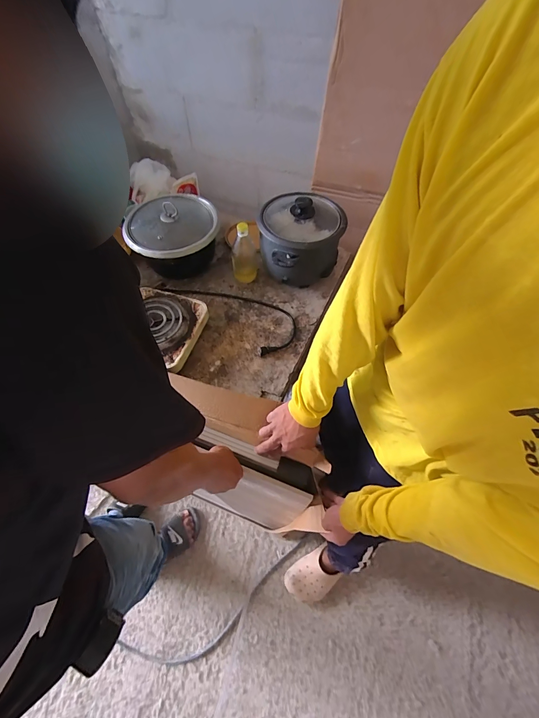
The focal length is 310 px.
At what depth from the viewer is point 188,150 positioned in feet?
3.88

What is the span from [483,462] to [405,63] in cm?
92.0

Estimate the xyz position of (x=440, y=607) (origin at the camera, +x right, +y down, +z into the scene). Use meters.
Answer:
(0.533, 0.771, 1.040)

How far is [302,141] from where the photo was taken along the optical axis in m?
1.12

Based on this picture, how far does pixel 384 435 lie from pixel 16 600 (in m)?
0.51

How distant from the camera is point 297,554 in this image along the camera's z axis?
3.574ft

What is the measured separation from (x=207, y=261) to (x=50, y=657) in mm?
852

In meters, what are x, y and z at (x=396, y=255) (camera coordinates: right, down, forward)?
(0.121, -0.101, 0.302)

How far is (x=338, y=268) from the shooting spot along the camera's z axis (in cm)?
92.3

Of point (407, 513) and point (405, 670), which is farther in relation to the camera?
point (405, 670)

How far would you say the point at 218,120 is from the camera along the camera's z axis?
3.512ft

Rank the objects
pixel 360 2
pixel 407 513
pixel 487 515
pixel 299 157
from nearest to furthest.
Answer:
pixel 487 515 → pixel 407 513 → pixel 360 2 → pixel 299 157

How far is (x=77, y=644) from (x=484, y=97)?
0.65 m

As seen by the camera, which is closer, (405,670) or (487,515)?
(487,515)

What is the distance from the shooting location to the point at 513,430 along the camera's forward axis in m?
0.25

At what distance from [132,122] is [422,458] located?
57.27 inches

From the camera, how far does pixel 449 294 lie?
0.833 feet

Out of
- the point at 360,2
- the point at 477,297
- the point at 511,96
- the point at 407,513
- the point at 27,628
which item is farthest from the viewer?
the point at 360,2

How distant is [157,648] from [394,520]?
0.98 meters

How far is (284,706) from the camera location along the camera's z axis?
0.92 metres

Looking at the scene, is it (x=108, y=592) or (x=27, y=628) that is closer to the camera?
(x=27, y=628)

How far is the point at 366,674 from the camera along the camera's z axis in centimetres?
94.9

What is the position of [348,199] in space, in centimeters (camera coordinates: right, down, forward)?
(24.1, -49.7, 95.7)
